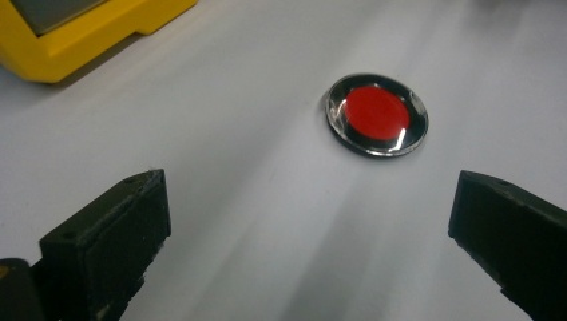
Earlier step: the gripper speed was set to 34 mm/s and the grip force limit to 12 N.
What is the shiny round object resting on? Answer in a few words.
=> On a pale, smooth surface
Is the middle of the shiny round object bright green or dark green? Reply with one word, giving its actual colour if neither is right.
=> Red
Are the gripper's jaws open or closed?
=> The gripper is open, with a gap between its two dark jaws.
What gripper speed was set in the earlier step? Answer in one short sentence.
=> The gripper speed was set to 34 mm/s.
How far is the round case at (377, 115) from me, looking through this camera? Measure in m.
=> 0.177 m
